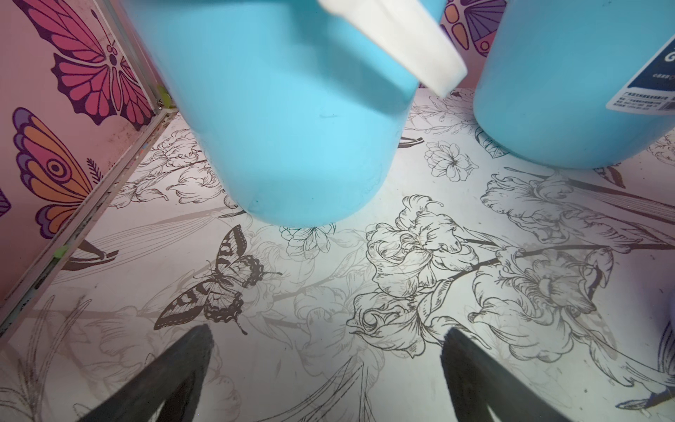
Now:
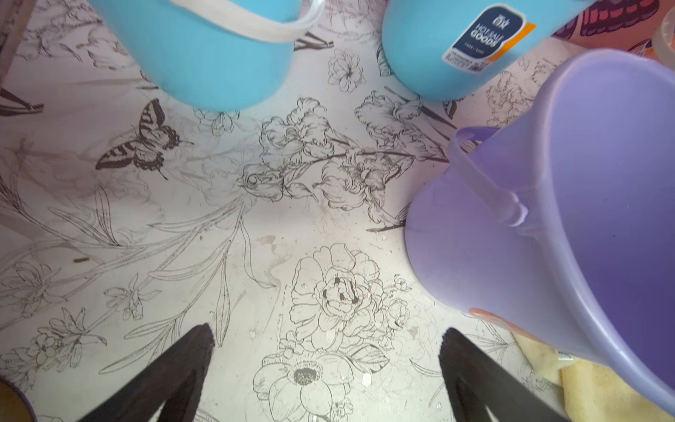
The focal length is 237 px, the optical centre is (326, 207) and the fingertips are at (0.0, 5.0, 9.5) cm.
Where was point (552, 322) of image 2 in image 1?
out of view
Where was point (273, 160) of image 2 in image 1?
[394, 284]
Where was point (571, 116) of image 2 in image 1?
out of view
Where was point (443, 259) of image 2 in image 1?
out of view
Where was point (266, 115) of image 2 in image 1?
[368, 223]
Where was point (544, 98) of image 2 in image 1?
out of view
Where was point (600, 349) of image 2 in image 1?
out of view
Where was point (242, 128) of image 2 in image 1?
[341, 243]
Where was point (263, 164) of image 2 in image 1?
[380, 291]
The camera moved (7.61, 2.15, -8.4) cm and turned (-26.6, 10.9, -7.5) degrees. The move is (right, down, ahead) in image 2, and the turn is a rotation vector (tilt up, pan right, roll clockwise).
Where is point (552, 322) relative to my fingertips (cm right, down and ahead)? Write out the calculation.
Same point in image 1: out of view, so can't triangulate
Depth by eye ~ 13.6 cm
Right of the camera ~ 13.1 cm
Down from the camera ~ 6.2 cm
From the fingertips = (right, down, depth) - fingertips = (13.1, 6.2, 13.6) - (0.0, 5.0, 9.5) = (13.1, 1.2, 4.1) cm
Would closing now pinch that exact spot? no
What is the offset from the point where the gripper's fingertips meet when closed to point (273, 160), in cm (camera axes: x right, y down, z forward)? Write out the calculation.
Same point in image 1: (394, 284)
Lens distortion: small
Without the rotation = (394, 284) rotated by (26.6, -10.9, 7.5) degrees = (342, 175)
Disparity in x = 342 - 273 = 69 px
Pixels from centre = 342 - 326 = 16 px
Depth = (focal length * move right - pixels from centre * move ahead) / disparity = (237 * 7.61 - 16 * (-8.4)) / 69 = (1803.57 - (-134.4)) / 69 = 1937.97 / 69 = 28.1 cm
Right of the camera ~ -6.2 cm
Down from the camera ~ -5.1 cm
From the fingertips = (right, down, depth) - fingertips = (-6.2, -5.1, 28.1) - (0.0, 5.0, 9.5) = (-6.2, -10.1, 18.6) cm
Would closing now pinch that exact spot? no
